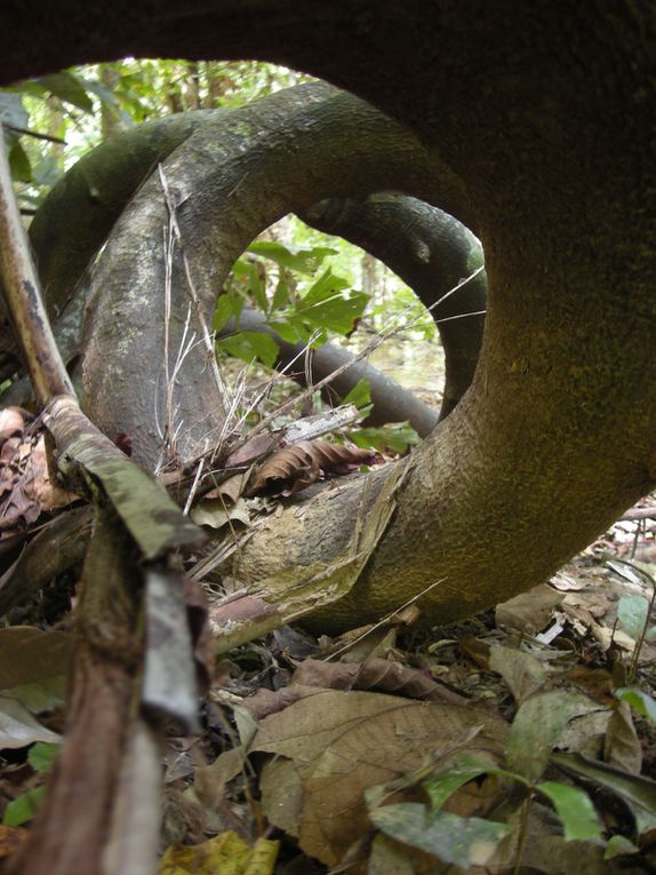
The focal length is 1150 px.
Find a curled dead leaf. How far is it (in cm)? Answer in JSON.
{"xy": [304, 466], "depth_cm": 107.8}
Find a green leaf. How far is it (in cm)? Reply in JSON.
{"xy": [441, 833], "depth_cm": 70.6}
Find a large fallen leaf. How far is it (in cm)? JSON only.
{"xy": [358, 757], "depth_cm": 77.9}
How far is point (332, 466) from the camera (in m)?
1.127
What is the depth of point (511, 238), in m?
0.804
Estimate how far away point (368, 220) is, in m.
1.386
